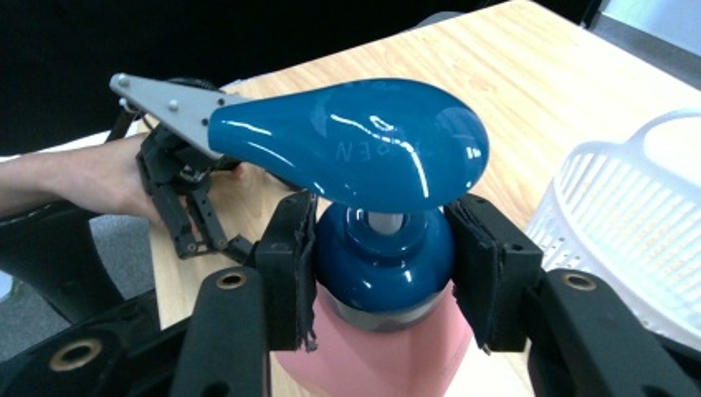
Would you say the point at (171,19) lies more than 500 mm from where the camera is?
Yes
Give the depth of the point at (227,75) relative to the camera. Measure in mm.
About 1280 mm
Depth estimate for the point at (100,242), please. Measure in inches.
About 44.8 in
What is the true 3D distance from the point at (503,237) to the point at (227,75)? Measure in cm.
About 136.7 cm
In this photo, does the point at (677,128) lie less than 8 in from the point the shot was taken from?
No
